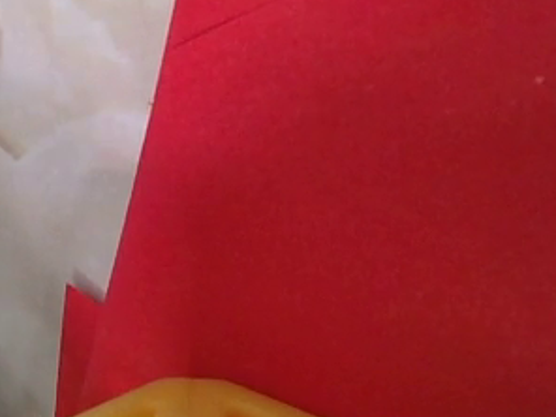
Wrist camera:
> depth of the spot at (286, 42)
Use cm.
Roughly 7.0 cm.
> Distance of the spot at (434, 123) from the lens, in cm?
6.4 cm from the camera.
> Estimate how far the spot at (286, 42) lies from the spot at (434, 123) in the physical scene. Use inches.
Just about 0.6 in.
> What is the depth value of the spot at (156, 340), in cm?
Around 9.4 cm.
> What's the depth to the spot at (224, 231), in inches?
3.2 in from the camera.
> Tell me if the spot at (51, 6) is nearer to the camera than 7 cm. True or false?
False
